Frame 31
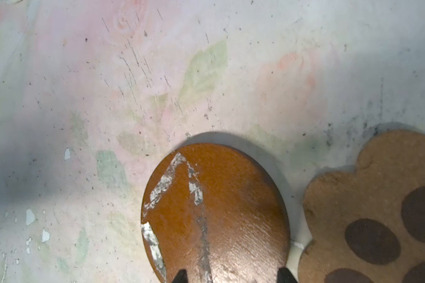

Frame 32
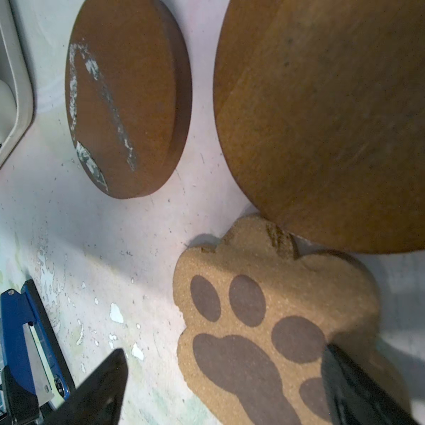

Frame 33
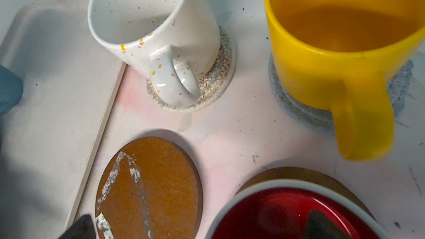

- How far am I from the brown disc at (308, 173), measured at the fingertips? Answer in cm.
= 12.1
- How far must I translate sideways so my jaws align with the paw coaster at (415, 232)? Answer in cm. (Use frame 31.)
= 9.0 right
